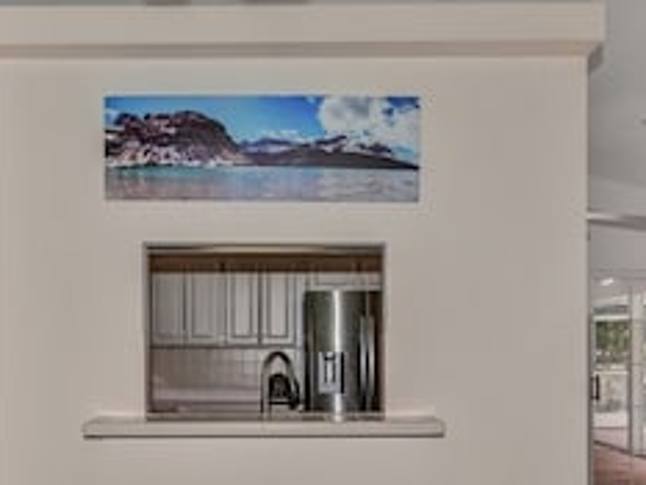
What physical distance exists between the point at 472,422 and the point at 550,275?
644mm

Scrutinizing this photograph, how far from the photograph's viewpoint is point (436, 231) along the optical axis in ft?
12.0

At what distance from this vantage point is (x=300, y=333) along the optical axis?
5.50 m

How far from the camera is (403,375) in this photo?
3.61 meters

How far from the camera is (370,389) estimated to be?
168 inches

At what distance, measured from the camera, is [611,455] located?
9353 millimetres

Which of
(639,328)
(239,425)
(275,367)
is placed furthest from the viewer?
(639,328)

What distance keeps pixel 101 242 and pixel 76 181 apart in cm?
26

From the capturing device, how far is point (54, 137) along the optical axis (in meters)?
3.64

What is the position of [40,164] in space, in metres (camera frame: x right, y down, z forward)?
(-1.11, -0.29, 3.63)

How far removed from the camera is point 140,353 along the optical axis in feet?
11.7

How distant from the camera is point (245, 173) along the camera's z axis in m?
3.67

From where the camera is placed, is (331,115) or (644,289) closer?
(331,115)

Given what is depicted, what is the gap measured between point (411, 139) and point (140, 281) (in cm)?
119

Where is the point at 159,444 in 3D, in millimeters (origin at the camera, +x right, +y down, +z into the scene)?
(-638, 789, 3503)

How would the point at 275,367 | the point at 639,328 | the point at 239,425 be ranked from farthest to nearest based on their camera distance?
1. the point at 639,328
2. the point at 275,367
3. the point at 239,425

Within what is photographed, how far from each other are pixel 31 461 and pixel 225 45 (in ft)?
5.80

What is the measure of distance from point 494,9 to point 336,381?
5.79 feet

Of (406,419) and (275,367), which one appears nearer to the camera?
(406,419)

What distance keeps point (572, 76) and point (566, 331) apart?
3.22 ft

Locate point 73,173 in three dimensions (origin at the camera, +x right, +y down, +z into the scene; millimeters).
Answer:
(-977, -260, 3638)

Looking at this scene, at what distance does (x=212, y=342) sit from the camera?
5436 mm

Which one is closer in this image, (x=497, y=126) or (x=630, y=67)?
(x=497, y=126)
